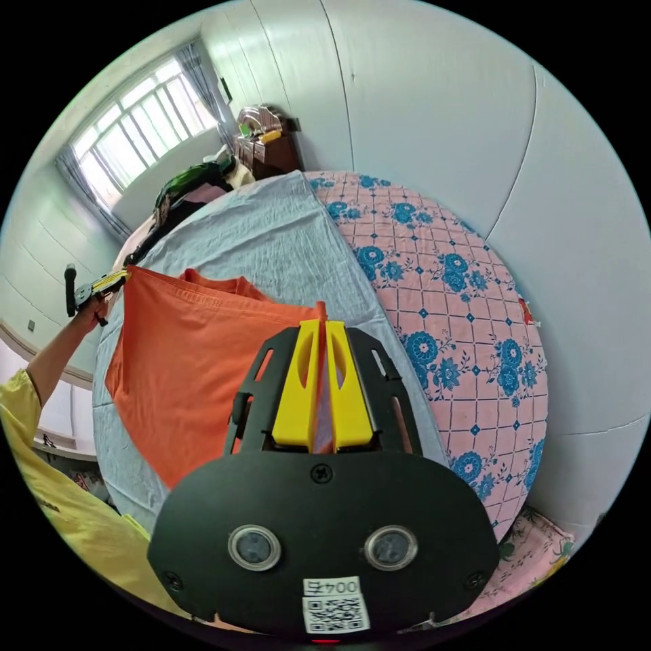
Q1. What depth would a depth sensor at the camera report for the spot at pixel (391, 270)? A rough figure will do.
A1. about 0.27m

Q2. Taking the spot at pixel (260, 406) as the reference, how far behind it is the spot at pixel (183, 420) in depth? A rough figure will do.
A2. about 0.15m

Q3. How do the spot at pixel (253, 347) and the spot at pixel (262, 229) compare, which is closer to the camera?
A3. the spot at pixel (253, 347)

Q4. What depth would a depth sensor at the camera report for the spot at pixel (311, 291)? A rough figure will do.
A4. about 0.27m

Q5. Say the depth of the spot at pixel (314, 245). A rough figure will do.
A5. about 0.31m

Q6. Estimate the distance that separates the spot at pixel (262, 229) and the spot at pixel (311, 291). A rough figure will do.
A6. about 0.21m

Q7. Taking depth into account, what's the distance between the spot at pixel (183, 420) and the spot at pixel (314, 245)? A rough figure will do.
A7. about 0.35m

